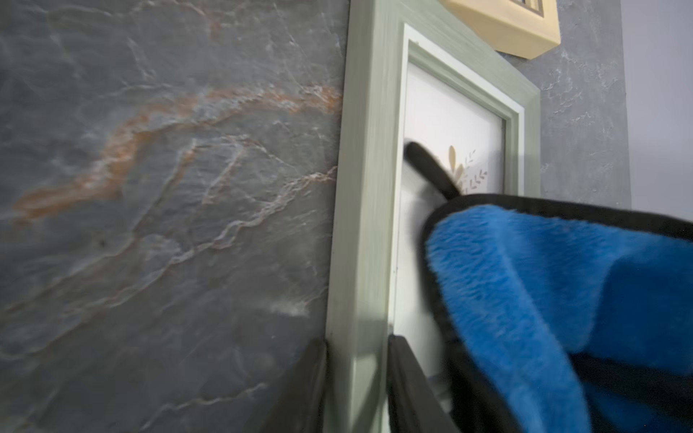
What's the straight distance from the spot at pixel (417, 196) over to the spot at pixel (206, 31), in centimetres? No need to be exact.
Approx. 9 centimetres
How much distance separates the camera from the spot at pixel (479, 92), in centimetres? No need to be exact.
Approx. 13 centimetres
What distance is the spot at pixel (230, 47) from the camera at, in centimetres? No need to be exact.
Approx. 8 centimetres
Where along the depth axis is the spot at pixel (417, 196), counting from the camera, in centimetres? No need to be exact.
Approx. 11 centimetres
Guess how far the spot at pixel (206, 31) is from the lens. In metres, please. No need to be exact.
Approx. 0.07 metres
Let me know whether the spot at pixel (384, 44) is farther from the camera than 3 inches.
Yes
